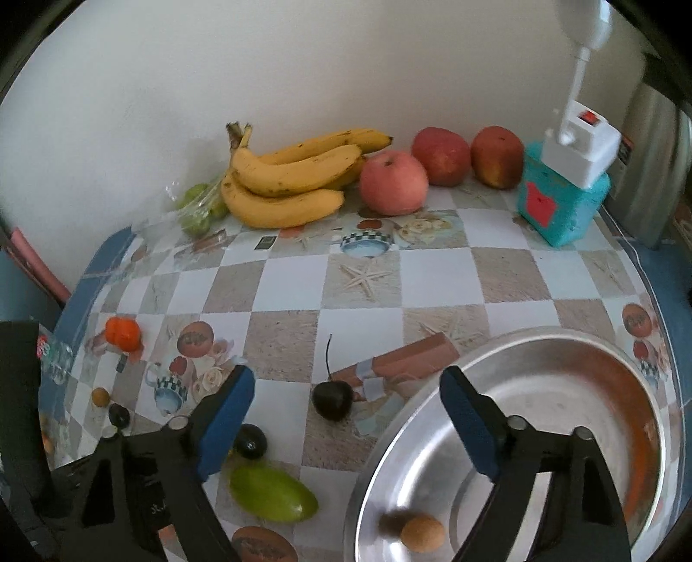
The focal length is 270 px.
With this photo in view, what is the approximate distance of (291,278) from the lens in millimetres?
243

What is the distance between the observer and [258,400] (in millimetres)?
184

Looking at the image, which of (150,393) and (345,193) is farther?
(345,193)

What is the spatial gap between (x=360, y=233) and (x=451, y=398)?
19.8cm

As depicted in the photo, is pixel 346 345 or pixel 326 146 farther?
pixel 326 146

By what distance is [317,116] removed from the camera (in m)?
0.305

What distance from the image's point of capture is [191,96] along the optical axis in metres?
0.267

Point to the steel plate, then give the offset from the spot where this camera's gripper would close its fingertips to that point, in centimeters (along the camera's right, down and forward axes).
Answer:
(562, 346), offset (14.1, -0.5, 0.0)

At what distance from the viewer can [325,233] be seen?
0.890ft

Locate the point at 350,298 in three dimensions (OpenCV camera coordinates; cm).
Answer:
(0.4, 0.1, 21.7)

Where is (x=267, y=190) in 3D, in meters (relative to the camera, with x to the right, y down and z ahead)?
(-0.086, -0.117, 0.268)

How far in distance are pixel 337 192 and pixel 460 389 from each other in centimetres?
23.9

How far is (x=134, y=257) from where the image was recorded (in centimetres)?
36.9

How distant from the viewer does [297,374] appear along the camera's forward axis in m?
0.190

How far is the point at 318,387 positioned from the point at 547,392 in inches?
6.36

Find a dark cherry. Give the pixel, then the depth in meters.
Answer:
(331, 399), 0.157 meters

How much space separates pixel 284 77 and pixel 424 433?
1.361 ft

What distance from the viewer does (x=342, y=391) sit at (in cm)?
15.9

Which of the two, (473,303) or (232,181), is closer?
(473,303)

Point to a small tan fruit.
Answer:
(421, 534)
